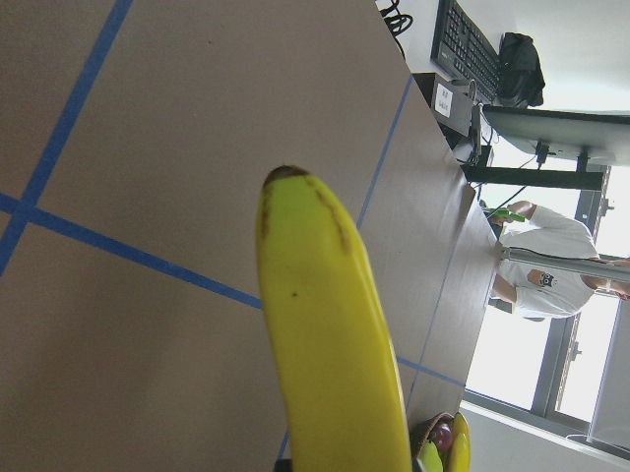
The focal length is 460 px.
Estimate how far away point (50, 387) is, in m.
0.322
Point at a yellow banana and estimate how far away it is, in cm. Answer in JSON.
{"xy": [327, 328], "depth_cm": 13.4}
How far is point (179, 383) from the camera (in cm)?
41.8
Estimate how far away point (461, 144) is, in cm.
108.1
